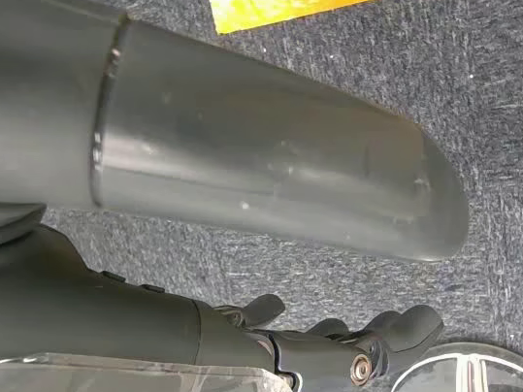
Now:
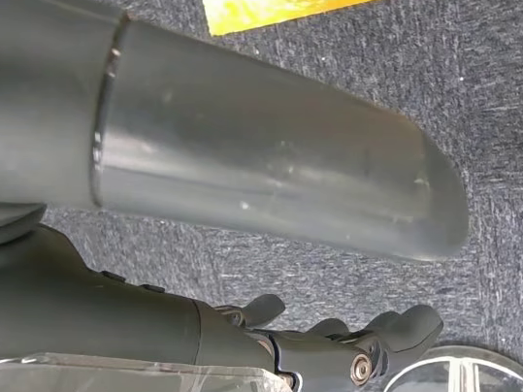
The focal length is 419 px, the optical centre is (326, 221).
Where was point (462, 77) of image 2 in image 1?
[472, 74]
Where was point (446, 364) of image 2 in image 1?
[454, 360]
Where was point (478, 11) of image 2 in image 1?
[489, 8]
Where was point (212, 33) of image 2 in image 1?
[219, 31]
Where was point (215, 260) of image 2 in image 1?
[223, 259]
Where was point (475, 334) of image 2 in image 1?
[484, 330]
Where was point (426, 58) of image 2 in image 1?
[435, 56]
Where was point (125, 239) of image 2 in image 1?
[131, 238]
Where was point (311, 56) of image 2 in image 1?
[320, 54]
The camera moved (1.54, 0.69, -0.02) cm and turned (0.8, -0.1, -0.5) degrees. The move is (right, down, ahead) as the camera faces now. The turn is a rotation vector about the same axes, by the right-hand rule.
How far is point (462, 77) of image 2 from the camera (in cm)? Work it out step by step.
Same point in image 1: (472, 74)
Lens distortion: small
Corrected for the turn = (472, 74) rotated by (-0.8, 0.1, 0.5) degrees = (473, 82)
Parallax in x = 473 - 462 = 11 px
Pixels from centre = 473 - 326 = 147 px
Depth = (focal length · move right - pixels from centre · move ahead) / parallax = (419 · 1.54 - 147 · (-0.02)) / 11 = (645.26 - (-2.94)) / 11 = 648.2 / 11 = 58.9 cm
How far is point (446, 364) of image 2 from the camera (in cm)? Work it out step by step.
Same point in image 1: (454, 360)
Lens distortion: small
Corrected for the turn = (454, 360) rotated by (-0.8, 0.1, 0.5) degrees = (454, 368)
Parallax in x = 454 - 446 = 8 px, too small to triangulate
Depth by eye ≈ 70.7 cm
